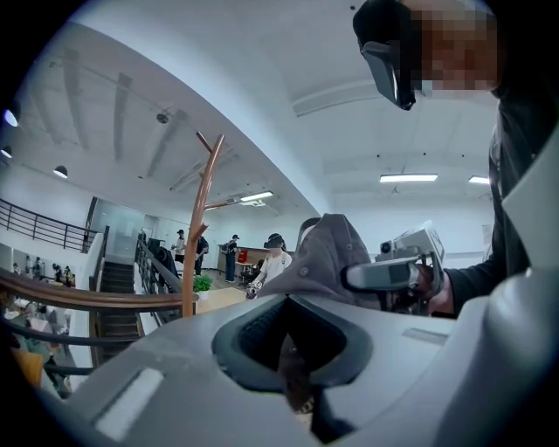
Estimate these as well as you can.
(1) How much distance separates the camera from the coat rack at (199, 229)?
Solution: 17 in.
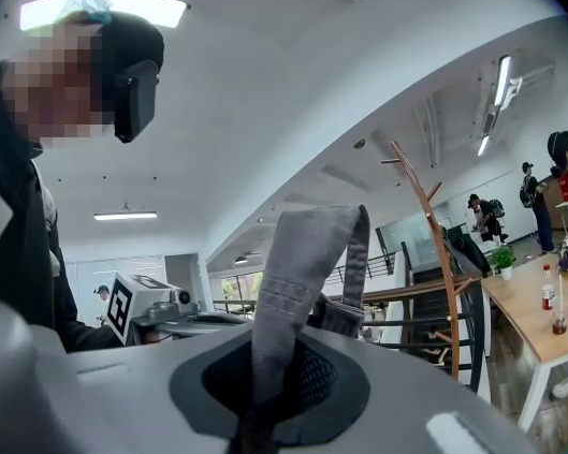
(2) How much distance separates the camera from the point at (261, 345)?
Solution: 3 in.
